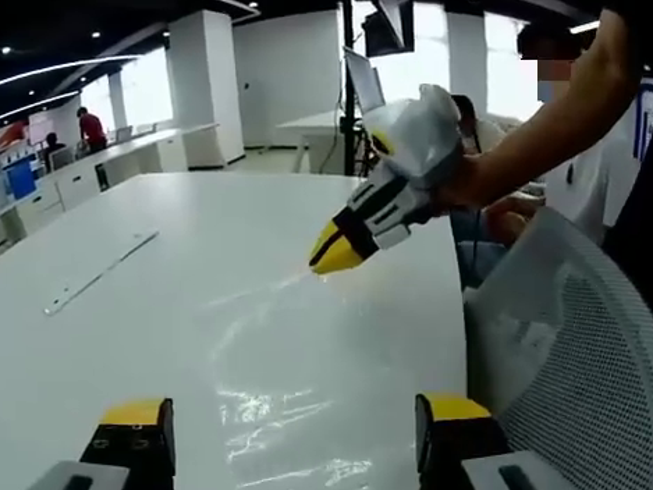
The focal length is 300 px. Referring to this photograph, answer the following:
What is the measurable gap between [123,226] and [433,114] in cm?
72.1

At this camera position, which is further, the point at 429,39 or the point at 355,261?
the point at 429,39

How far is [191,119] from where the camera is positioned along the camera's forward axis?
13.290 ft

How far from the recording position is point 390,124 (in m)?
0.223

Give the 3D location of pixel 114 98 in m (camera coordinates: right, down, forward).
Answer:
(-4.573, -3.432, 4.709)

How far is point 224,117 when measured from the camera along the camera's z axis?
4171mm

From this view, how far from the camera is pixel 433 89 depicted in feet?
0.665

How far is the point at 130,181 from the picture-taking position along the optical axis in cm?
103.1

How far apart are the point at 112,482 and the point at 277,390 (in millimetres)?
232

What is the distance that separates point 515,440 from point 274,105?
212.73 inches

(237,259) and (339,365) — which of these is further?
(237,259)

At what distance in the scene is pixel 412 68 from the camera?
402.4cm

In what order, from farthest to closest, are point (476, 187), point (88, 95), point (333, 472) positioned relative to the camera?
point (88, 95)
point (476, 187)
point (333, 472)

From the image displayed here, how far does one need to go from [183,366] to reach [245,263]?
0.697 ft

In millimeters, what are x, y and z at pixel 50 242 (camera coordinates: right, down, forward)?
(-769, -22, 556)

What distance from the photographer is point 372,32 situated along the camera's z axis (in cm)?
147.6

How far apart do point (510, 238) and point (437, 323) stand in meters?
0.655

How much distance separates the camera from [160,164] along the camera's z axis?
2.838m

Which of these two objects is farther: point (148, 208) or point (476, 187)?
point (148, 208)

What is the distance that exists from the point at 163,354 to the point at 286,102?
516.9 cm

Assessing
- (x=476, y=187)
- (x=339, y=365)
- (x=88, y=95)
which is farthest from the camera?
(x=88, y=95)

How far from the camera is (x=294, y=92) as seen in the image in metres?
4.598

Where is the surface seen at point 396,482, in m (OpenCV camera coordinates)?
(0.062, 0.184, 0.172)
